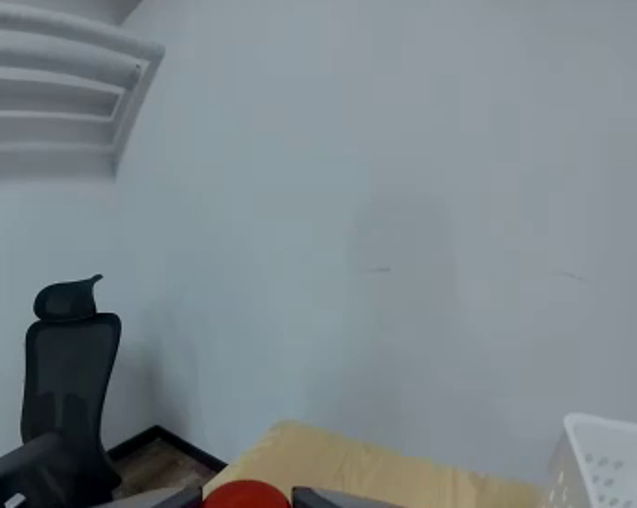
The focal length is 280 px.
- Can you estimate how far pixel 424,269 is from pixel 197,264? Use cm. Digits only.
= 76.9
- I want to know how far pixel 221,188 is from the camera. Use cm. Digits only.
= 93.5
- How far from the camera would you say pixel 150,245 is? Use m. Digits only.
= 1.130
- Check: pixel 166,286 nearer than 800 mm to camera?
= no
